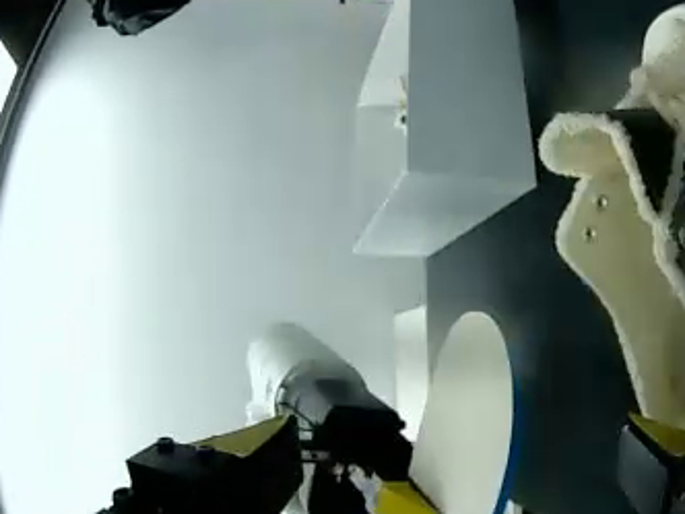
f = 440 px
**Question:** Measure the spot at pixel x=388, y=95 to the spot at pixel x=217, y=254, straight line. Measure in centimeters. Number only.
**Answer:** 105.1

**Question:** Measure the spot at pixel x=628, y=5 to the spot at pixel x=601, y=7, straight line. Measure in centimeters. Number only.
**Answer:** 4.0

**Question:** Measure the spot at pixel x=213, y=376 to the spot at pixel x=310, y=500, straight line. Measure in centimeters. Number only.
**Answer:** 132.3

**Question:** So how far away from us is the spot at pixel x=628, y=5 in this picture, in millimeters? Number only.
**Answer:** 259

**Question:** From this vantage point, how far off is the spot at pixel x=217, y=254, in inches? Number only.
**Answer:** 63.1

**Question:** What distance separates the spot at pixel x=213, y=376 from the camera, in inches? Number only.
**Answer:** 59.9

